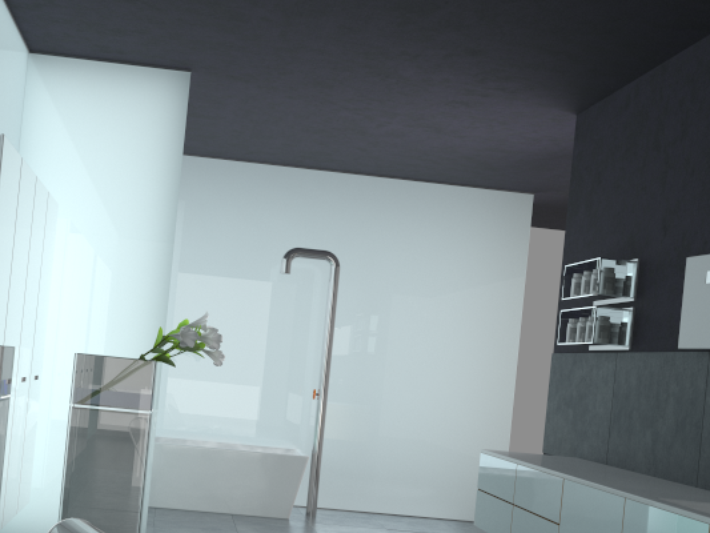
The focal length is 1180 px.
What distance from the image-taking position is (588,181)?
9.32 metres

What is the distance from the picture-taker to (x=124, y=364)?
8.33 m

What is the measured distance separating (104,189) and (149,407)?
1.88 metres

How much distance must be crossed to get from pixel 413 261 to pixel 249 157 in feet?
7.14

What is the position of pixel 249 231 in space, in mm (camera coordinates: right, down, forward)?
(-1175, -390, 13184)

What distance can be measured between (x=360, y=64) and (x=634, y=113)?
1.97m

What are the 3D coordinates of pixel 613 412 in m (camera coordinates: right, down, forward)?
(1.76, 1.00, 8.13)

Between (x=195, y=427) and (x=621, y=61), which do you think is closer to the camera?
(x=621, y=61)

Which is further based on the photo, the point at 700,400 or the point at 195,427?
the point at 195,427

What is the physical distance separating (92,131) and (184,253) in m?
3.95

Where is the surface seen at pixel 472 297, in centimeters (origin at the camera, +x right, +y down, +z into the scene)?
(132, 36, 1350)

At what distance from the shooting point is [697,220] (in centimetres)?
726

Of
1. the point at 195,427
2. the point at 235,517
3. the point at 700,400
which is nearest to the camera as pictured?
the point at 700,400

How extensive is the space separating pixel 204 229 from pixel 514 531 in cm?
653

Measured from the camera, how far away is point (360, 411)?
43.3ft

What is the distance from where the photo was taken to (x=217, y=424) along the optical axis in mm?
12966

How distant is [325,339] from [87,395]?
448 centimetres

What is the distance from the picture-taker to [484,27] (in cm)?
766

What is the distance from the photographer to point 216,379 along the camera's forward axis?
1301cm

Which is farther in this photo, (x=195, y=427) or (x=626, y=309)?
(x=195, y=427)

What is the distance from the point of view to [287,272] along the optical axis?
40.8 feet

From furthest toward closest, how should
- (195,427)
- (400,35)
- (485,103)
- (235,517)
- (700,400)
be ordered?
1. (195,427)
2. (235,517)
3. (485,103)
4. (400,35)
5. (700,400)

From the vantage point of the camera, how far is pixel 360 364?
43.5 ft
